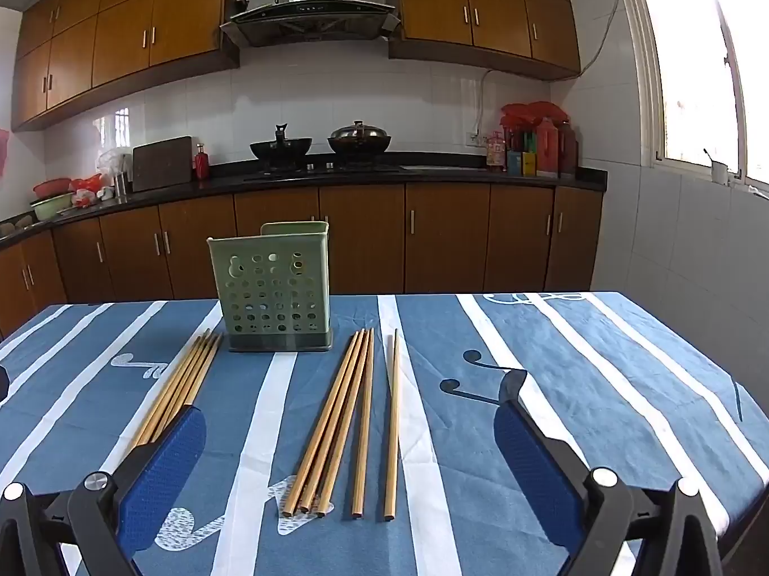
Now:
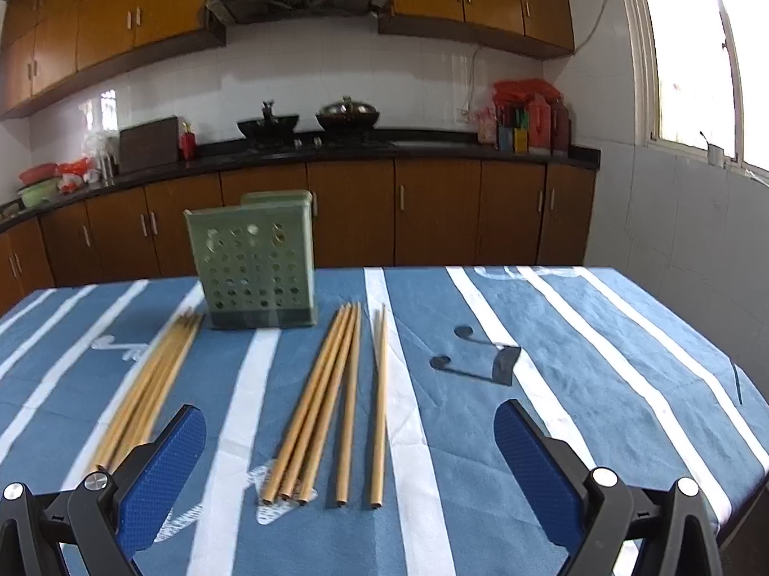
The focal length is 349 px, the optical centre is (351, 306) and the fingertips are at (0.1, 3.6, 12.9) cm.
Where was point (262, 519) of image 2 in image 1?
[282, 530]
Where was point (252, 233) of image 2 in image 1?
[271, 260]
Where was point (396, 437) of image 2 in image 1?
[408, 455]
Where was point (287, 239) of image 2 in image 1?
[305, 266]
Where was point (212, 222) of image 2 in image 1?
[233, 248]
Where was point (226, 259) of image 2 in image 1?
[246, 285]
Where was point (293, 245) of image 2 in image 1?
[311, 272]
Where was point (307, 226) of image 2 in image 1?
[325, 254]
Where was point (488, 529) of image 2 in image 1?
[493, 540]
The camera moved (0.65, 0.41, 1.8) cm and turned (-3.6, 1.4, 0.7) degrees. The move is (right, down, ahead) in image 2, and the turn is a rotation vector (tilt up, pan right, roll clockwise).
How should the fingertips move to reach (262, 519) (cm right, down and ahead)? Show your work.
In image 1: (282, 530)
Lens distortion: too large to triangulate
Depth ≈ 18.0 cm
Right of the camera ≈ -5.4 cm
Down from the camera ≈ 13.1 cm
From the fingertips = (right, down, depth) - fingertips = (-5.4, 13.1, 18.0) - (0.1, 3.6, 12.9) = (-5.5, 9.5, 5.1) cm
Between the fingers? no
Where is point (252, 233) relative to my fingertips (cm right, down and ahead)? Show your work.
In image 1: (271, 260)
Lens distortion: small
Corrected for the turn = (271, 260) rotated by (3.6, -1.4, -0.7) degrees = (260, 238)
Parallax in x = 260 - 252 = 8 px, too small to triangulate
Depth ≈ 32.8 cm
Right of the camera ≈ -9.7 cm
Down from the camera ≈ -7.1 cm
From the fingertips = (right, down, depth) - fingertips = (-9.7, -7.1, 32.8) - (0.1, 3.6, 12.9) = (-9.8, -10.7, 19.9) cm
Between the fingers? no
